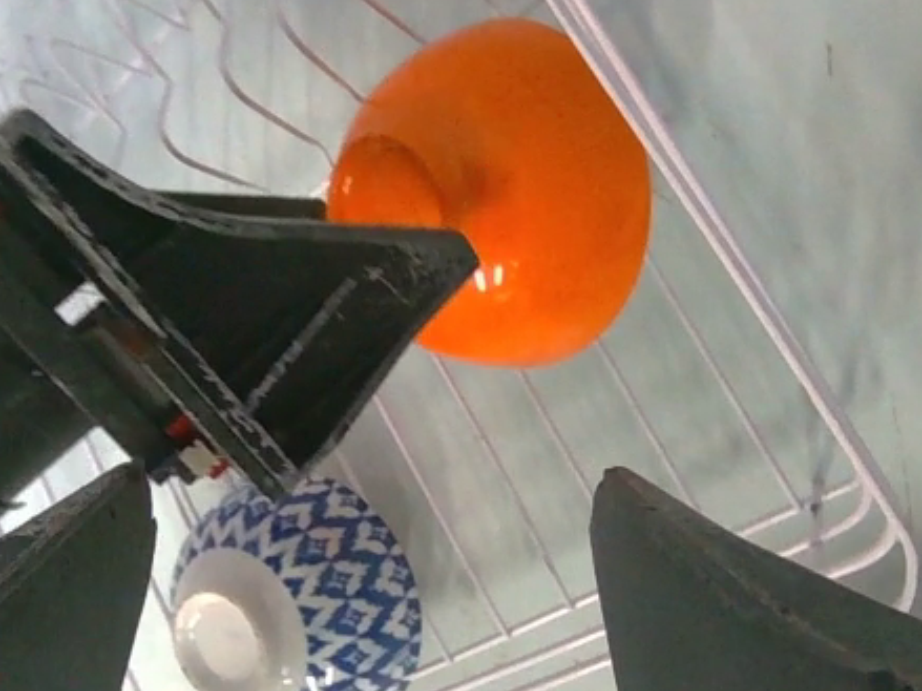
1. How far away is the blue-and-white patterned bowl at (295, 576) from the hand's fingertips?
About 20.4cm straight-line.
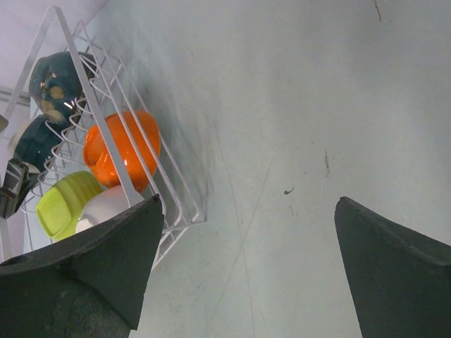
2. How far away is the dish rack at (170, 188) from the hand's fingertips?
About 25.1cm straight-line.
